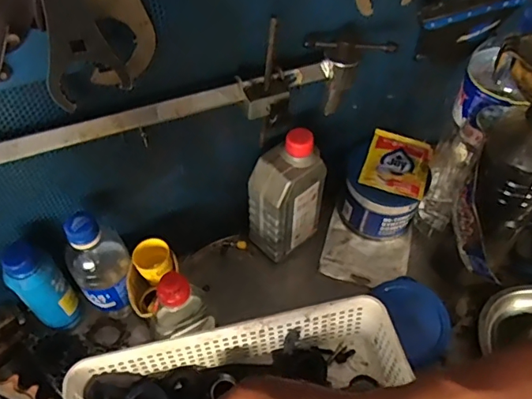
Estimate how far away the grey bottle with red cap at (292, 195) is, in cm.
60.0
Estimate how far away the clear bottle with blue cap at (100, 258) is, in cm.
54.1
